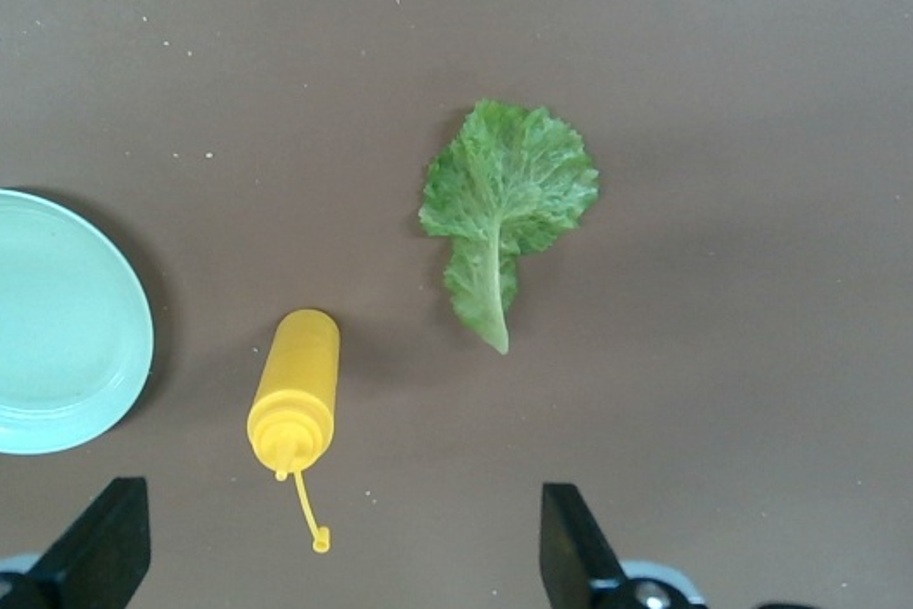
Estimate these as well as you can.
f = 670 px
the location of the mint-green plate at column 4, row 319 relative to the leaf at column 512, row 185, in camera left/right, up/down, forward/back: 36.3 cm left, 9.4 cm down and 2.1 cm forward
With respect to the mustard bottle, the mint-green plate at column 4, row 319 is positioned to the left in the frame.
